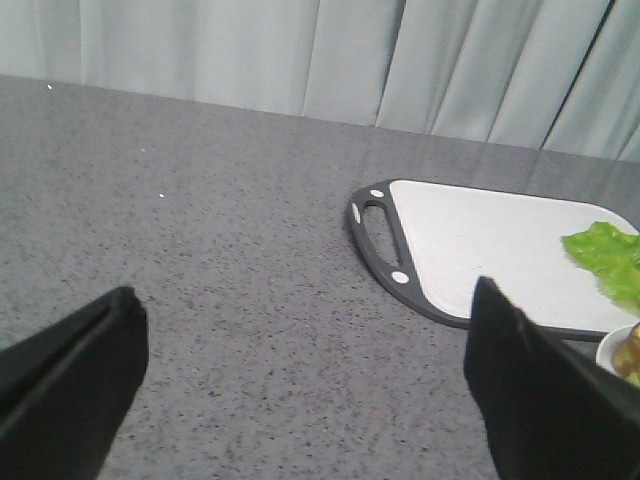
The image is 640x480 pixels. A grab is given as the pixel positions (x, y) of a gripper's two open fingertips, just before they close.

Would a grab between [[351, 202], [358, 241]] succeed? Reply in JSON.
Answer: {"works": false, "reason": "too_narrow"}

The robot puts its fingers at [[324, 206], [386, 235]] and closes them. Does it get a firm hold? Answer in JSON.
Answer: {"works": true}

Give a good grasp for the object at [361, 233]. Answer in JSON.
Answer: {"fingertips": [[336, 221], [371, 226]]}

